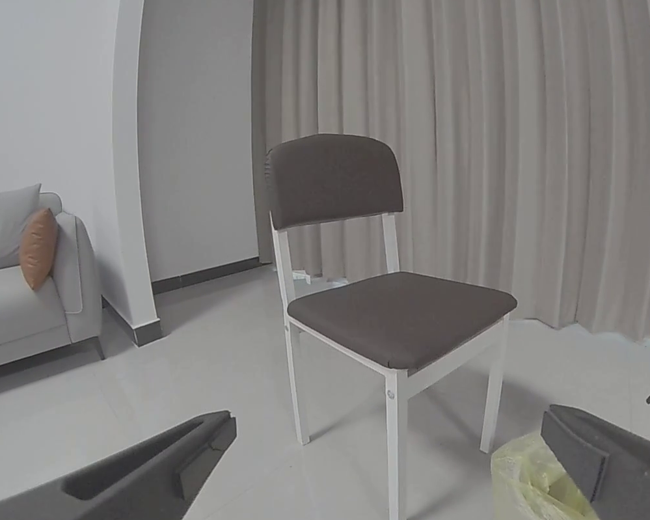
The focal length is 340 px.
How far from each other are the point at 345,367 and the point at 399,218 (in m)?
0.945

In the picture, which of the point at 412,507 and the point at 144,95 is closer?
the point at 412,507

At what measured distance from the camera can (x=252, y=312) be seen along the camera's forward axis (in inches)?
74.25

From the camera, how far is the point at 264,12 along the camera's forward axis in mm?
2330

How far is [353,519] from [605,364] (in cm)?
109.5

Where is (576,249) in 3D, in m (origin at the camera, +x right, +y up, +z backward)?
(1.115, 0.041, -1.249)

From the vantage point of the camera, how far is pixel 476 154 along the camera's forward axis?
1.475 meters

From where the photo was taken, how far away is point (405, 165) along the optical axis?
69.11 inches

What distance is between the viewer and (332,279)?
2297 mm

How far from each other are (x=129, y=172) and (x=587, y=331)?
220.3 cm

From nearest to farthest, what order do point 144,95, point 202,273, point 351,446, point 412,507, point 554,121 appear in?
1. point 412,507
2. point 351,446
3. point 554,121
4. point 144,95
5. point 202,273

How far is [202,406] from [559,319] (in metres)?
1.524

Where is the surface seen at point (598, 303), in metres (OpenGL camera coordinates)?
(1.193, -0.204, -1.183)

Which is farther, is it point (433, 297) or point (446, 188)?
point (446, 188)

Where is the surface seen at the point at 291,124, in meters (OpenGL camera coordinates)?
(-0.256, 0.953, -2.308)

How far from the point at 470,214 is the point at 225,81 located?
2034mm

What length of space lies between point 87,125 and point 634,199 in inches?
103.00

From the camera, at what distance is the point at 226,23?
2.265m

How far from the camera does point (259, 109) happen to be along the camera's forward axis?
2.531 metres

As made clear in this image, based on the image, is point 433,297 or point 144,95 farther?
point 144,95

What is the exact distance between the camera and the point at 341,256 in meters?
2.207

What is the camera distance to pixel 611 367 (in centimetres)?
97.3

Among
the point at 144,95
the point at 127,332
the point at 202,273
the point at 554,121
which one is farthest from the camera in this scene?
the point at 202,273
